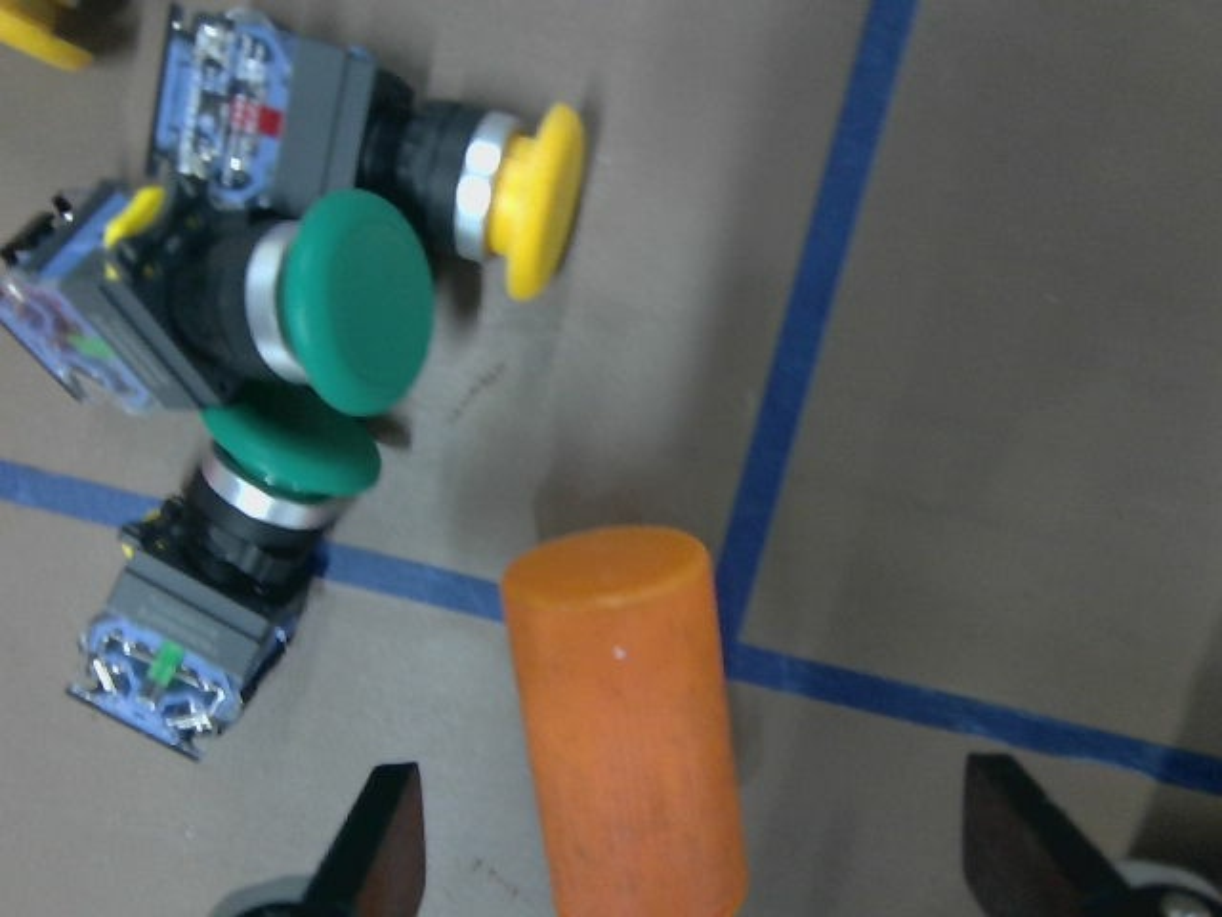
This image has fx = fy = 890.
The direct distance between the yellow-capped push button @ x=541, y=172 and the green-capped button @ x=354, y=281 works out to 0.042 metres.
Physically, the yellow-capped push button @ x=541, y=172 is about 0.037 metres in length.
The distance between the lens and the yellow-capped push button @ x=541, y=172 is 0.167 metres.
